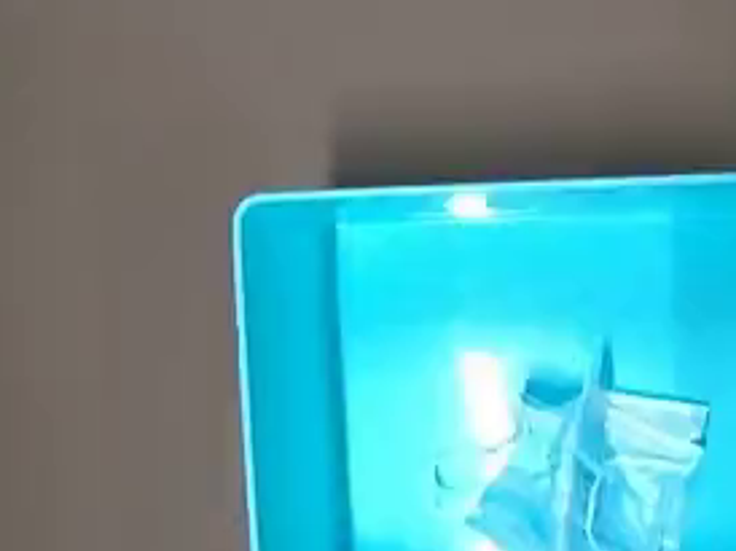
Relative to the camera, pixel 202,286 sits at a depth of 64 cm.
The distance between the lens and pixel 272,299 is 55 cm.
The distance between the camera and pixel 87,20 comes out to 66 cm.
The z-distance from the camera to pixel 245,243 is 53 cm.
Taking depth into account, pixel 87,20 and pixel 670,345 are 39 cm apart.
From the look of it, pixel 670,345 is 56 cm from the camera.
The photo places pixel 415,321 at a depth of 60 cm.
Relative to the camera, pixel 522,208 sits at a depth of 58 cm.
